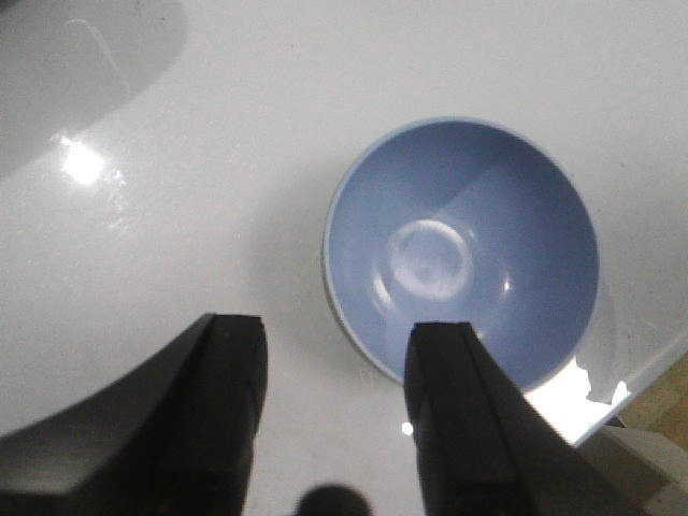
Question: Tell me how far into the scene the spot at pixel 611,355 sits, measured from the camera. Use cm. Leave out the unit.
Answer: 30.3

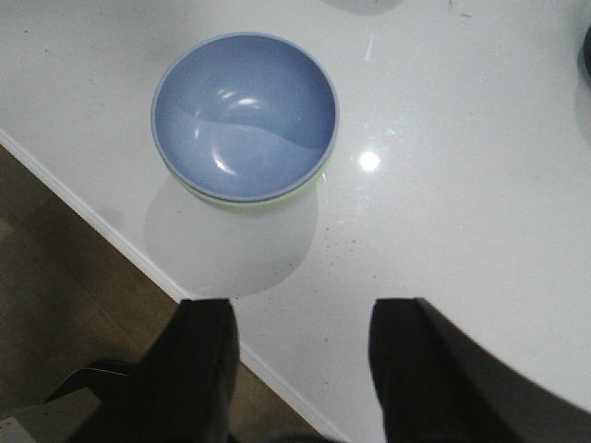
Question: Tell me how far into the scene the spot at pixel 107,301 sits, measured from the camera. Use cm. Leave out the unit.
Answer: 119.4

